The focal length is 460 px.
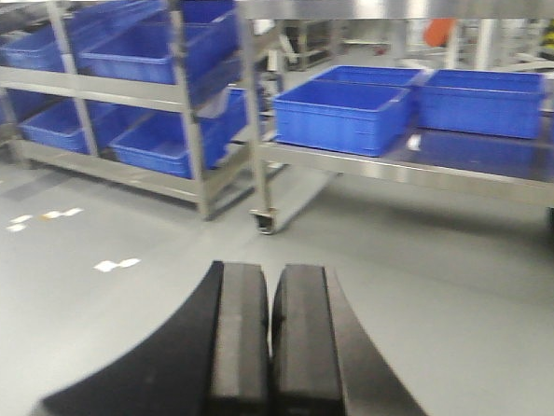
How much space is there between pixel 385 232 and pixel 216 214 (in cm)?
73.9

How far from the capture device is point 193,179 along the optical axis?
1997 mm

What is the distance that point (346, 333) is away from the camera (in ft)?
0.313

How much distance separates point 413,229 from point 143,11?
1733 mm

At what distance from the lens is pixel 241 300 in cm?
10.4

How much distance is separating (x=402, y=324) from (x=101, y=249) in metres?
1.188

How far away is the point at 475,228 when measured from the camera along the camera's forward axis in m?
1.811

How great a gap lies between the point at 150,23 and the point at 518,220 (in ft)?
6.190

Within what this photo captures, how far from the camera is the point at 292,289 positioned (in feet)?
0.352

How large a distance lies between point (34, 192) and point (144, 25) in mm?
1026

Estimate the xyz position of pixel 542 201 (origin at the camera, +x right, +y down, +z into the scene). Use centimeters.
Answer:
(74.3, -2.1, 132.8)

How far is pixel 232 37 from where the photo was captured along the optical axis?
2.048 m

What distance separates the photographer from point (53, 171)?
259.9cm

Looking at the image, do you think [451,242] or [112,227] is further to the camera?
[112,227]

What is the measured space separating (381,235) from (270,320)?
174.5 cm

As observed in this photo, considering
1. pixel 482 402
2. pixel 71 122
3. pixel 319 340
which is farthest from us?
pixel 71 122

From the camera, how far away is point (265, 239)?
185.5 cm

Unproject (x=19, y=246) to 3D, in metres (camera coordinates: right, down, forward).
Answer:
(-1.074, 0.161, 1.901)

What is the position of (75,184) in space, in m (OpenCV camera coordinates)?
(-1.075, -0.127, 2.426)

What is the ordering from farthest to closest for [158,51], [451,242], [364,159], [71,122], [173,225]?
[71,122]
[158,51]
[173,225]
[451,242]
[364,159]

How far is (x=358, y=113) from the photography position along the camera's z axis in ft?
4.932

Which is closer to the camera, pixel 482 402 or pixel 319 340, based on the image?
pixel 319 340

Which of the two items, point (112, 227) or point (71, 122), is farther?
point (71, 122)
